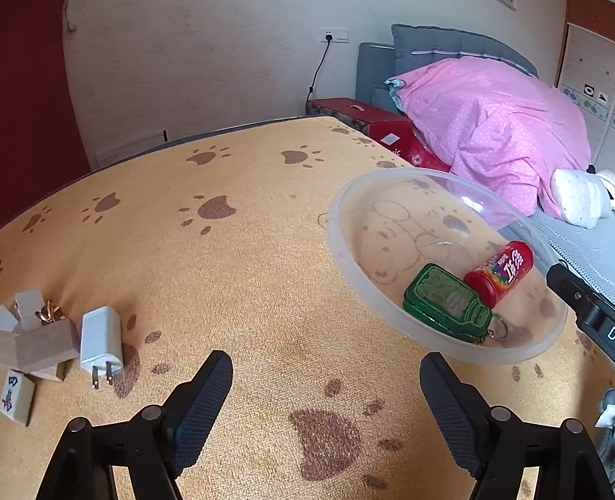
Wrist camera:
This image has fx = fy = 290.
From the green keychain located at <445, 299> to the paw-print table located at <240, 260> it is 6.3 in.
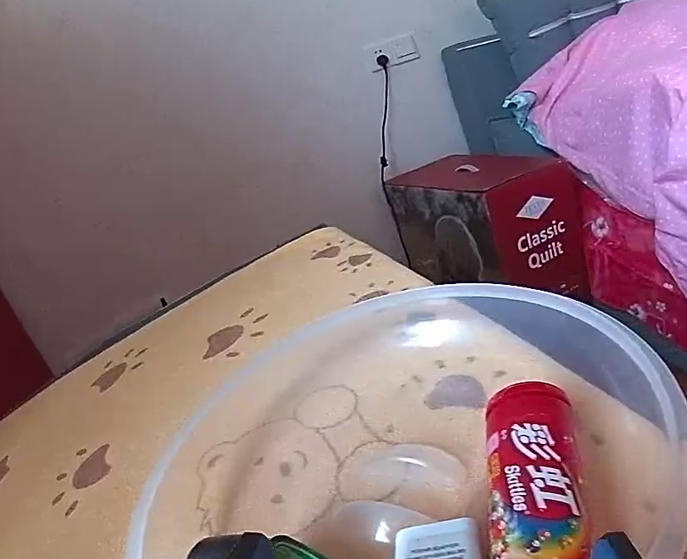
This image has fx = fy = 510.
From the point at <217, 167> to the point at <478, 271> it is 32.5 in.
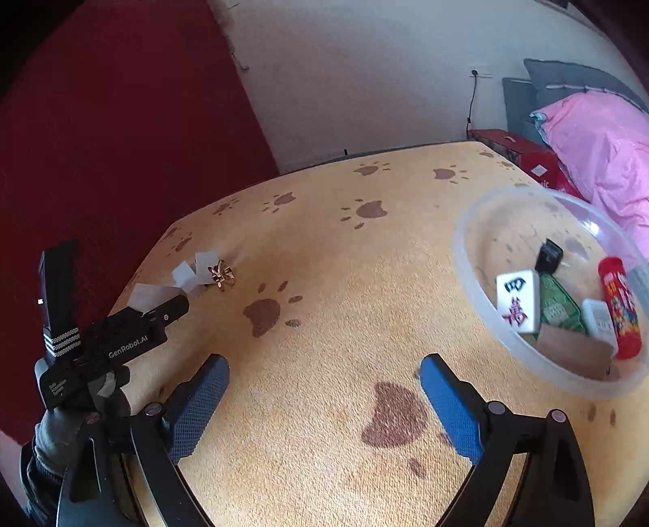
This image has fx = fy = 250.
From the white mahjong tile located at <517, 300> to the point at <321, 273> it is 6.8 in.
